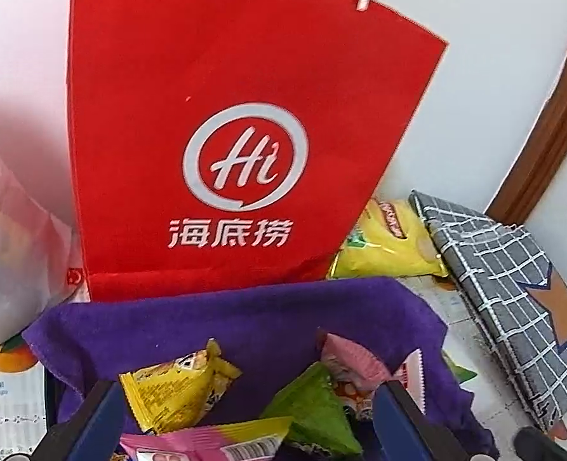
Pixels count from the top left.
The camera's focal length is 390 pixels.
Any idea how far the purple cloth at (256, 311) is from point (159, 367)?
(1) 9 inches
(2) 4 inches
2
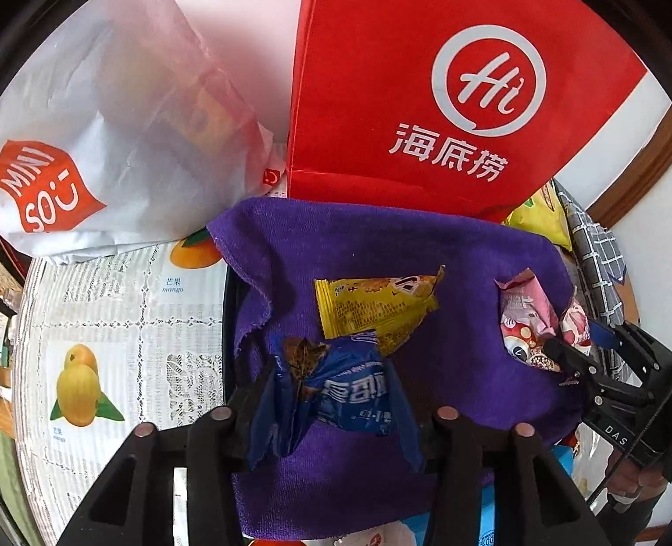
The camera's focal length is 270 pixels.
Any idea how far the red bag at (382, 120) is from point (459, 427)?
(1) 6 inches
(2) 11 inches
1
